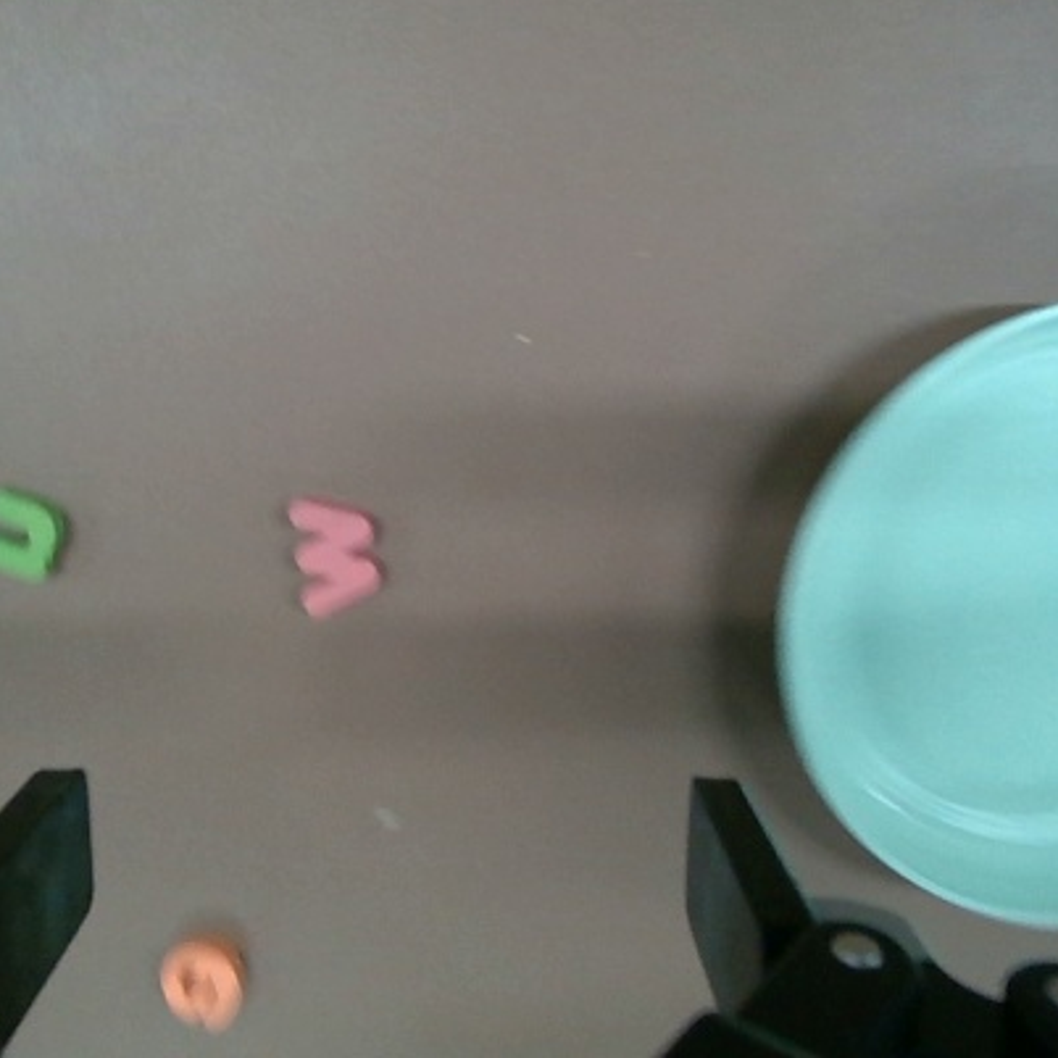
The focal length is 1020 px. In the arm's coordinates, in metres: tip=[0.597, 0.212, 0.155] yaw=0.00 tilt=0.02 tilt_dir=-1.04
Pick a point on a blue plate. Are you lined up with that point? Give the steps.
Blue plate: pixel (1040, 609)
Spot straight below the gripper: (419, 553)
Gap right in the picture ≈ 0.195 m
Gap up in the picture ≈ -0.021 m
Picture right, in the arm's axes = (cos(yaw), sin(yaw)) = (cos(0.00), sin(0.00)) = (1.000, 0.000)
Picture up, in the arm's axes = (-sin(yaw), cos(yaw)) = (0.000, 1.000)
Move = gap right · picture right + gap up · picture up = 0.195 · (1.000, 0.000) + (-0.021) · (0.000, 1.000) = (0.195, -0.021) m
Target = tip + move = (0.597, 0.212) + (0.195, -0.021) = (0.792, 0.191) m
Distance to move = √(0.195² + (-0.021)²) = 0.196 m
Lined up (within 0.02 m)? 0.196 ≥ 0.02, so no
